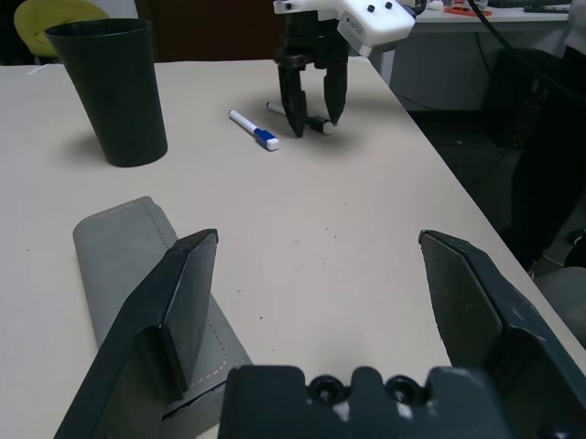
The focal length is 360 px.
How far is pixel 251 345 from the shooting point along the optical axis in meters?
0.190

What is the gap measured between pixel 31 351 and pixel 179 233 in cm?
11.1

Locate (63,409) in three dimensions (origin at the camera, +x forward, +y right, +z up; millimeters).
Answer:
(164, -106, -87)

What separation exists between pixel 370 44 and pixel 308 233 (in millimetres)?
152

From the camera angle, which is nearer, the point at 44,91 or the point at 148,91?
the point at 148,91

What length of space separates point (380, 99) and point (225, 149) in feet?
0.769

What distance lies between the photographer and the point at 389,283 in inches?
8.71

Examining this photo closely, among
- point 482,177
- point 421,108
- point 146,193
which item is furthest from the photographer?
point 421,108

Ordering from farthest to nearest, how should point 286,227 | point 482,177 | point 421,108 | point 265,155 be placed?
point 421,108
point 482,177
point 265,155
point 286,227

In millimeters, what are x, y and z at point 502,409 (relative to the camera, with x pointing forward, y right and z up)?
(55, 33, -29)

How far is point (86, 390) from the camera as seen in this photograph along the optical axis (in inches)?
2.58

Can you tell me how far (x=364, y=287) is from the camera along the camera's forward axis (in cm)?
21.9

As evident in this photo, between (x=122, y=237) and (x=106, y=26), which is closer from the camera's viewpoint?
(x=122, y=237)

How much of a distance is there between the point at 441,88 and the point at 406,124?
192.8 centimetres

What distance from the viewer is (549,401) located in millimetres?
66

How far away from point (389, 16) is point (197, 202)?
8.20 inches

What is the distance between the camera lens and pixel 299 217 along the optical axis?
0.277m

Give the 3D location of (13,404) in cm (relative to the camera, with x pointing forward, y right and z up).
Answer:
(16.7, -13.1, -8.6)

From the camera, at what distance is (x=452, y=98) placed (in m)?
2.107

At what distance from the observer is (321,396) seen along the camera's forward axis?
2.39 inches

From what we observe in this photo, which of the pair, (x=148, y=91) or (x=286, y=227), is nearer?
(x=286, y=227)

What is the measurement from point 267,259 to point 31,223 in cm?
19.2

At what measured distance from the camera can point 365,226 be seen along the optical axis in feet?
0.873
